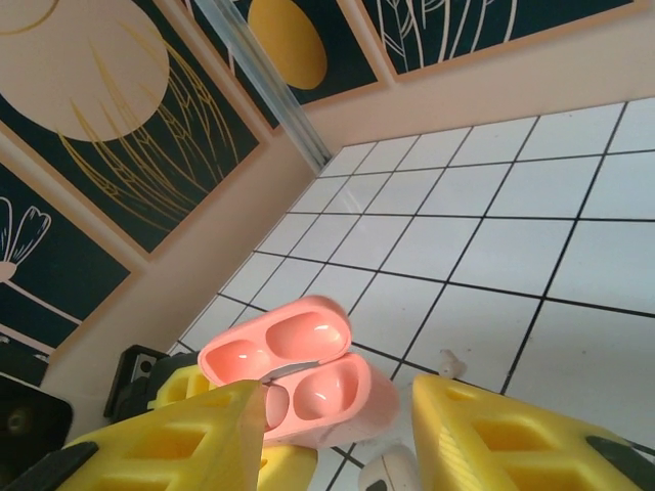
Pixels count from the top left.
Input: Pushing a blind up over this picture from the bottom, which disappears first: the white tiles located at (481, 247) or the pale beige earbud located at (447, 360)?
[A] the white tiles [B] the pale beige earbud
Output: B
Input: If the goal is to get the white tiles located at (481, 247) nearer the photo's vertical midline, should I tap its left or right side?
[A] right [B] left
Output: A
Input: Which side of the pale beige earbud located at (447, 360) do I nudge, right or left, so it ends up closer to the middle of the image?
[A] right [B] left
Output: A
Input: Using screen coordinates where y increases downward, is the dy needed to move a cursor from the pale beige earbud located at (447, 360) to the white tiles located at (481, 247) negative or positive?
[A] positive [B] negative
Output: B
